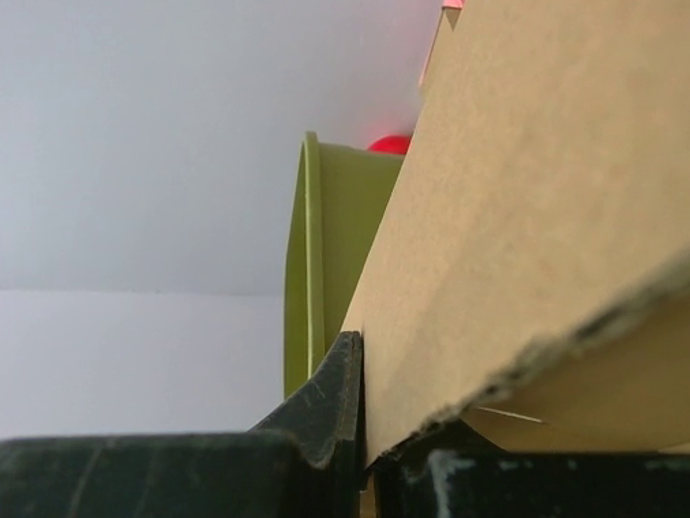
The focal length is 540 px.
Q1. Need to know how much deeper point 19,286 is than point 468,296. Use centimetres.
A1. 84.6 cm

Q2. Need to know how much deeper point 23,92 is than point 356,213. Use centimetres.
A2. 19.5 cm

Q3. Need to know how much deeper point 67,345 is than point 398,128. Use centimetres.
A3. 17.6 cm

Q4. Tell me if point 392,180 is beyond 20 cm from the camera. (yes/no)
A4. Yes

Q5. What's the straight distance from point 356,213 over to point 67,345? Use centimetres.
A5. 67.6 cm

